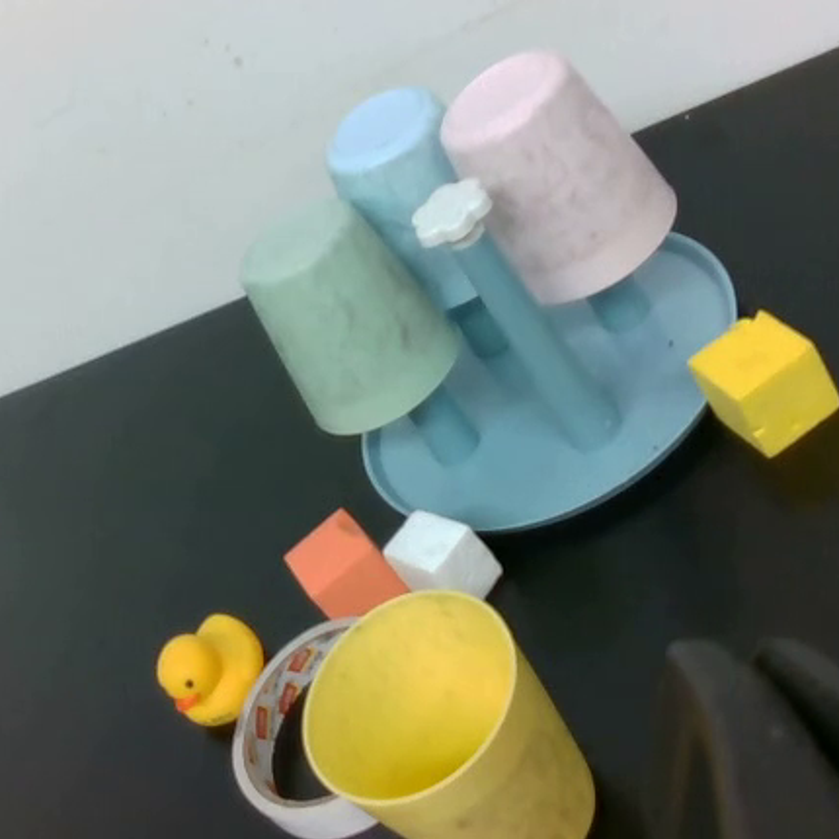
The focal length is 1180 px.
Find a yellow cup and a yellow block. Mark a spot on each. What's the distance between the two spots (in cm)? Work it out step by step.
Yellow cup: at (434, 726), depth ≈ 37.6 cm
Yellow block: at (763, 377), depth ≈ 41.7 cm
Difference across the image ≈ 16.5 cm
Depth difference = 41.7 − 37.6 = 4.1 cm
Total distance = √(difference across the image² + depth difference²) = √(16.5² + 4.1²) = 17.0 cm
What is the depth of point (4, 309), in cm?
87.9
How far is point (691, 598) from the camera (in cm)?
40.7
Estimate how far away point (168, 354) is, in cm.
75.7
